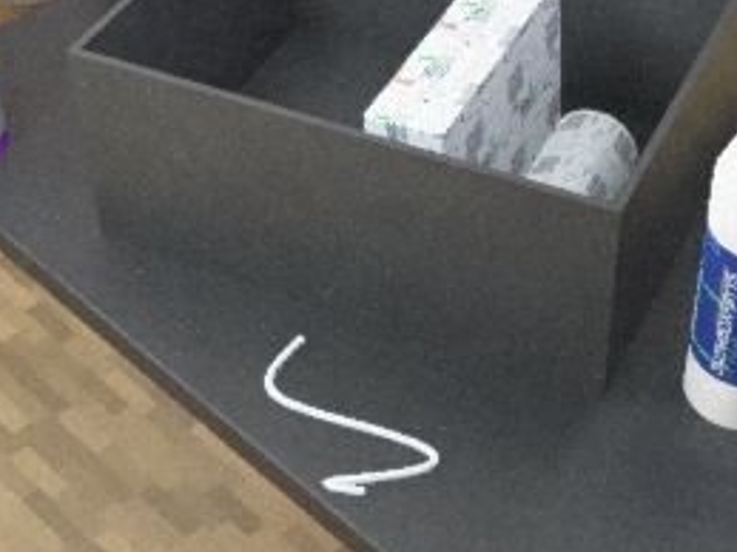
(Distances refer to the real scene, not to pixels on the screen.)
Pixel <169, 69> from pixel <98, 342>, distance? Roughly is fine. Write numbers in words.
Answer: ninety-one centimetres
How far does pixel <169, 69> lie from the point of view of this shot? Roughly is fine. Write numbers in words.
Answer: one hundred twenty centimetres
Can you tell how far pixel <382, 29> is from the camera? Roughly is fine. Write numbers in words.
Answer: one hundred thirty-four centimetres
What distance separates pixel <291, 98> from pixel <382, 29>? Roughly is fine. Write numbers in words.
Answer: ten centimetres
